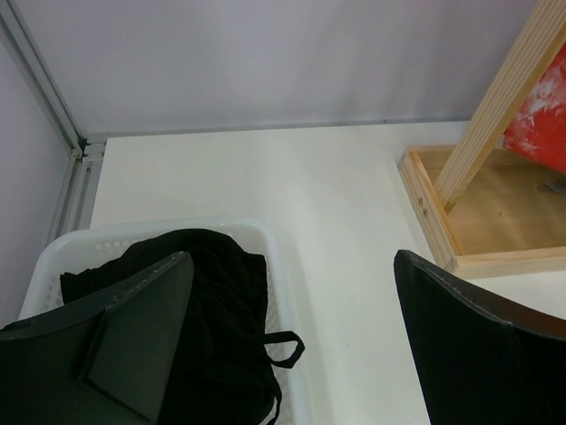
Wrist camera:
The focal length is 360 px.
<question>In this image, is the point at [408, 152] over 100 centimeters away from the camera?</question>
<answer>no</answer>
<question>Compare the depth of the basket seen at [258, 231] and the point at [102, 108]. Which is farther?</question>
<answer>the point at [102, 108]</answer>
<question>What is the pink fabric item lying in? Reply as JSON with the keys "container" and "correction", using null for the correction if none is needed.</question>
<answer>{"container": "white plastic basket", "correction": "The fabric item is black, not pink."}</answer>
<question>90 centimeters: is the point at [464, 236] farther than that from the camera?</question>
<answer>no</answer>
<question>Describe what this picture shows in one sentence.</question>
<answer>Two dark gripper fingers reach over a white table that holds a white plastic basket with black fabric in it and, at the right, a light wooden tray with a slanted wooden piece and something red and white.</answer>
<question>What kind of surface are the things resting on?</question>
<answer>A plain white tabletop</answer>
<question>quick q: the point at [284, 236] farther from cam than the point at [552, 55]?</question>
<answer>yes</answer>
